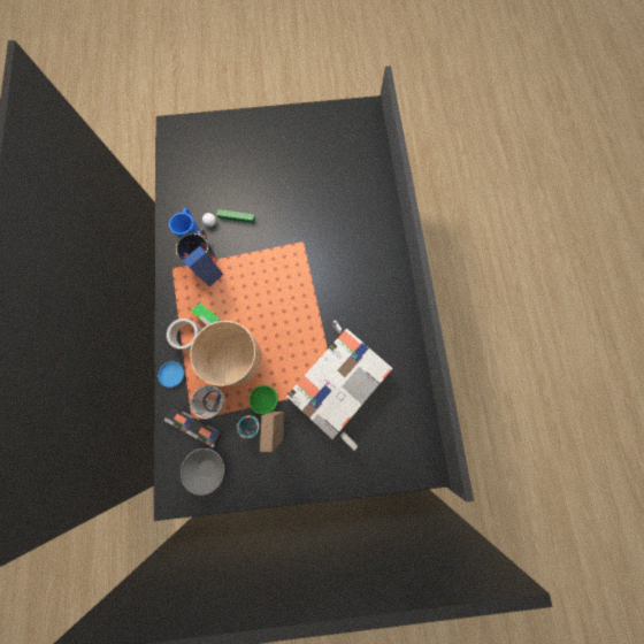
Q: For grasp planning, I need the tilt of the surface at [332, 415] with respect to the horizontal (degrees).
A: 0
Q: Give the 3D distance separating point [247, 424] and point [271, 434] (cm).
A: 22.8
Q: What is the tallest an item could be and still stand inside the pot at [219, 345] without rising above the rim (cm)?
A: 13.3
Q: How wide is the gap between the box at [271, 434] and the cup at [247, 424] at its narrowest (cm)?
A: 3.1
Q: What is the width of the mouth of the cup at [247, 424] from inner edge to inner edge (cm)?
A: 5.2
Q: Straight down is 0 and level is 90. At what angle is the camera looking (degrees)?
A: 13
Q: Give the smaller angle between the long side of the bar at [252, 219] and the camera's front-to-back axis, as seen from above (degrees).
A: 80
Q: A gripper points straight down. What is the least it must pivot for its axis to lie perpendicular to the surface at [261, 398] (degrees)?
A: 1
